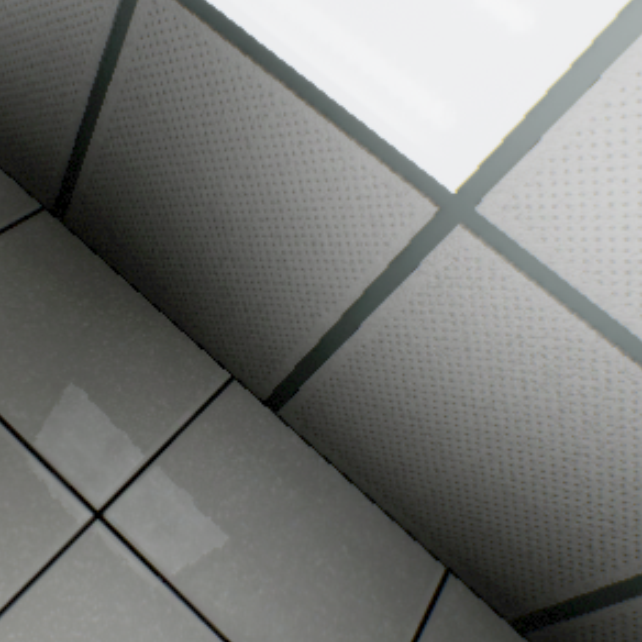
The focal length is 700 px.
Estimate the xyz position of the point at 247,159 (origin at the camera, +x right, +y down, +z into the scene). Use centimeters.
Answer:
(-21, -44, 190)

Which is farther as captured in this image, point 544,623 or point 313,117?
point 544,623

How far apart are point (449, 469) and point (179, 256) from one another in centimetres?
102

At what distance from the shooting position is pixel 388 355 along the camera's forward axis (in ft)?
6.68

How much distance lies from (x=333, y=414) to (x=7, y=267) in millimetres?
1161

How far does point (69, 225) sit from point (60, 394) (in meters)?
0.67

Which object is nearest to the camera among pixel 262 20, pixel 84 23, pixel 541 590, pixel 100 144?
pixel 262 20

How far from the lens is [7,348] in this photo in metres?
2.01

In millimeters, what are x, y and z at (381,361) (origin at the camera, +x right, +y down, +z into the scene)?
(149, 112, 2059)

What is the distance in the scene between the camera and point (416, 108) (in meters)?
1.64

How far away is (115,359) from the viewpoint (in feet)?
7.19

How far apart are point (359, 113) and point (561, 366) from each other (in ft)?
2.51

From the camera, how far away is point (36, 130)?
7.20ft

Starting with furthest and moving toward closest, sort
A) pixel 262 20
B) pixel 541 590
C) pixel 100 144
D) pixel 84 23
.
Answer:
pixel 541 590
pixel 100 144
pixel 84 23
pixel 262 20

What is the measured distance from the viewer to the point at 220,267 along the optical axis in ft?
7.03

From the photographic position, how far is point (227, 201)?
200cm

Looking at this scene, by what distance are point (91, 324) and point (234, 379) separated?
521 millimetres

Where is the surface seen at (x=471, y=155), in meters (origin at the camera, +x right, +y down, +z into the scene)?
(0.31, -0.37, 1.64)

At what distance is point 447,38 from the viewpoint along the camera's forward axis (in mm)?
1533

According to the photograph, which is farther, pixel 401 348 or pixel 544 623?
pixel 544 623

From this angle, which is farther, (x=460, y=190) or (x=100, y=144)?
(x=100, y=144)

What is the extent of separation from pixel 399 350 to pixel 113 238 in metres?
1.01

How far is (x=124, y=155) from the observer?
2.08 m
